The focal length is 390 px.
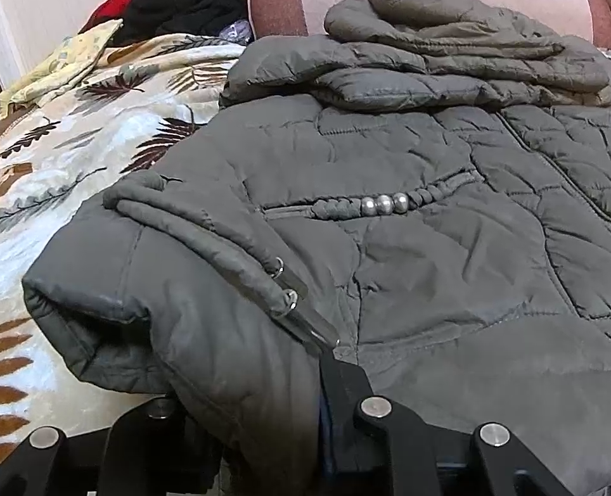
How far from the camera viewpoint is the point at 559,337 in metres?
0.139

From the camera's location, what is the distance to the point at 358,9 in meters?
0.395

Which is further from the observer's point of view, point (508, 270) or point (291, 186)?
point (291, 186)

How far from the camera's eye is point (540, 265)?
6.60 inches

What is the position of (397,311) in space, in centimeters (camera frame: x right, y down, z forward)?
(3.7, 2.5, 15.3)

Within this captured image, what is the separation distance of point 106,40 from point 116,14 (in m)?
0.126

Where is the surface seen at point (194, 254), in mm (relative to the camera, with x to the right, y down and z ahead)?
(-31, 2, 107)

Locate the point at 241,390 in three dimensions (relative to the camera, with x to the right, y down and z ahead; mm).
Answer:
(-14, 33, 84)

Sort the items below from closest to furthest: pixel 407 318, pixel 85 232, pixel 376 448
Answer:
pixel 376 448 < pixel 85 232 < pixel 407 318

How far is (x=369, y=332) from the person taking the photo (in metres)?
0.147

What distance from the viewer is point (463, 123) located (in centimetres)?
29.2

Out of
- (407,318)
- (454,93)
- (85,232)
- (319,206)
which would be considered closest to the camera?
(85,232)

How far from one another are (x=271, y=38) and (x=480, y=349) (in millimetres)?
436

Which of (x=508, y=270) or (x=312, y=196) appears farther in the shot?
(x=312, y=196)

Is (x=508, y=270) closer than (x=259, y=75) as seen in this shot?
Yes

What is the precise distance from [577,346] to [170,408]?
0.157 metres

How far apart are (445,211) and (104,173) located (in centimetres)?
27.1

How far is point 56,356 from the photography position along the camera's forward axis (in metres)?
0.166

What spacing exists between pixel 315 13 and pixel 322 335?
66.8 cm

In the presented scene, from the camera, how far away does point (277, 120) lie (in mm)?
295

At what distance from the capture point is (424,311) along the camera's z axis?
15.1 cm

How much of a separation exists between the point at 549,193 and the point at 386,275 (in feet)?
0.427

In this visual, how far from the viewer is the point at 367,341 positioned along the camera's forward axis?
0.144m
